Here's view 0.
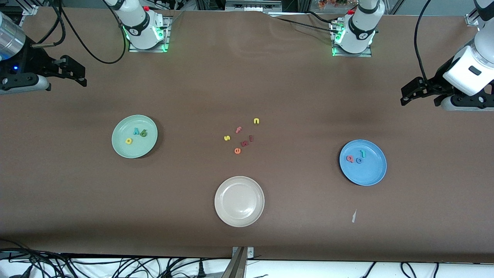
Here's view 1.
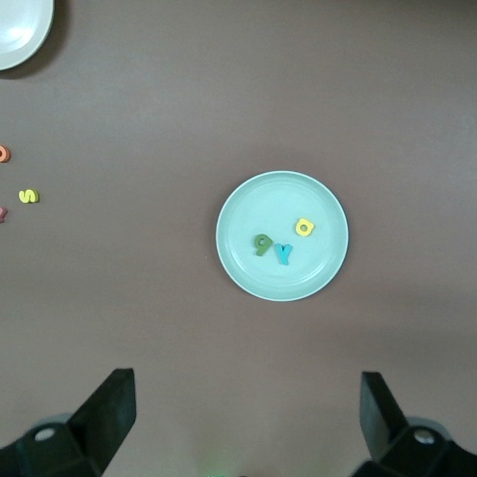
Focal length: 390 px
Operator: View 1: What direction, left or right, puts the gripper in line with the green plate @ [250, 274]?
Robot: left
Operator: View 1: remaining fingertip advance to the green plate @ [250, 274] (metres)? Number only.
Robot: 0.437
